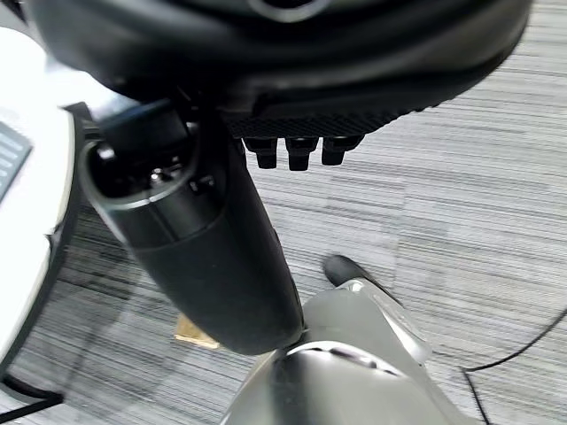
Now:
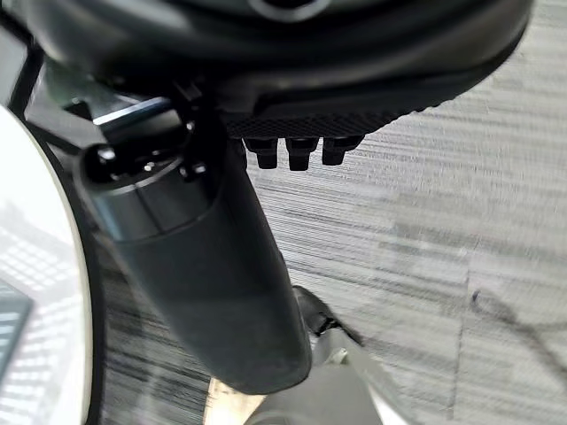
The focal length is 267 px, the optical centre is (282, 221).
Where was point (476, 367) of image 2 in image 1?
[408, 279]
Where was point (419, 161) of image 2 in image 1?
hidden
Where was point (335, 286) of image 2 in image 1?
[291, 218]
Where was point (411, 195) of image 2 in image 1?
hidden
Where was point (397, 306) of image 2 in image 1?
[342, 232]
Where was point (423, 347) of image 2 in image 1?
[363, 264]
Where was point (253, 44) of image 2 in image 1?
on the gripper
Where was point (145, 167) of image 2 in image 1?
on the gripper
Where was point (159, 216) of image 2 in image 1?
on the gripper
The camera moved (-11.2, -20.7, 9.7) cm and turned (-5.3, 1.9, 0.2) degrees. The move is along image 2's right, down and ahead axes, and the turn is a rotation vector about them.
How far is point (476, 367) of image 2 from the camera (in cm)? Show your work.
Same point in image 1: (408, 279)
Lens distortion: small
Without the rotation = (408, 279) rotated by (5.3, -1.9, -0.2) degrees = (396, 253)
Shift in y = 253 - 367 = -114 px
Pixels from centre = 253 - 221 = 32 px
Depth = (focal length * move down - pixels from centre * move ahead) / shift = (267 * (-20.7) - 32 * 9.7) / (-114) = (-5526.9 - 310.4) / (-114) = -5837.3 / (-114) = 51.2 cm
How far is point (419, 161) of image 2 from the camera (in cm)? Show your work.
Same point in image 1: hidden, so can't triangulate
Depth: about 59.1 cm
